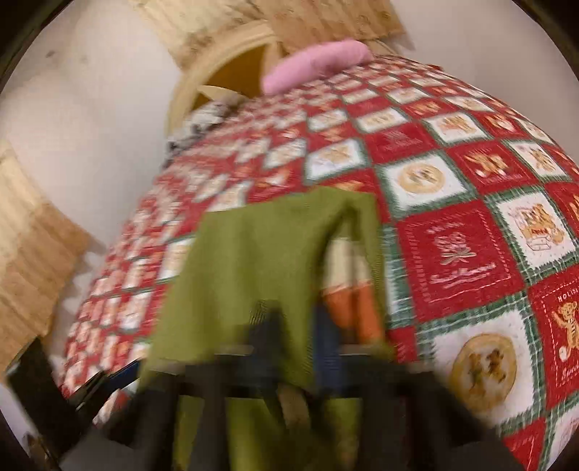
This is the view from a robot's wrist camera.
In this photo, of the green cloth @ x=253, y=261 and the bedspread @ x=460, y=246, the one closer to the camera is the bedspread.
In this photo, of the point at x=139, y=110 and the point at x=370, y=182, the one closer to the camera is the point at x=370, y=182.
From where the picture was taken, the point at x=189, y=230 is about 376 millimetres away.
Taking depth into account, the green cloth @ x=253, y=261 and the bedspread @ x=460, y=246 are 190 millimetres apart.
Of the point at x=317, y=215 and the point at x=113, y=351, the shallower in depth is the point at x=317, y=215.
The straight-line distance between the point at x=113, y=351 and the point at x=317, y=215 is 438 millimetres.
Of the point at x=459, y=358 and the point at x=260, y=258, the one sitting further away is the point at x=260, y=258.
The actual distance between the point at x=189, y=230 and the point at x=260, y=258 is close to 227 millimetres.
